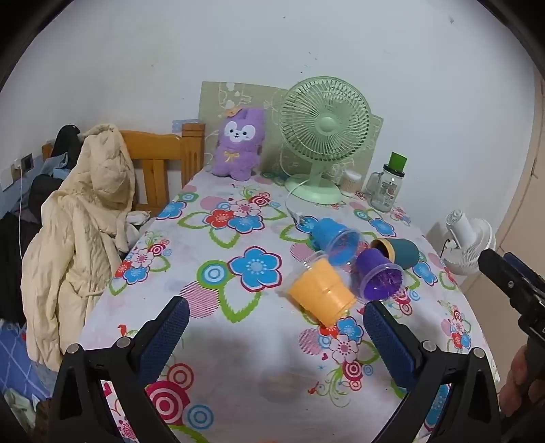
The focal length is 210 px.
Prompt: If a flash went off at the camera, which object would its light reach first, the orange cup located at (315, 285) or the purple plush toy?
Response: The orange cup

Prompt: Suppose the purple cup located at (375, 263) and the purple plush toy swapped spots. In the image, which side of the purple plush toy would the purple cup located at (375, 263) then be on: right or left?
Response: Left

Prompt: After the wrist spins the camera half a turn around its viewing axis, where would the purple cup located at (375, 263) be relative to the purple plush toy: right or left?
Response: Left

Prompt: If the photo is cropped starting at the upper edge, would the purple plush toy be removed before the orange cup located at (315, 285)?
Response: Yes

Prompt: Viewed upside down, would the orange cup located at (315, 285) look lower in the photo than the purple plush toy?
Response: No

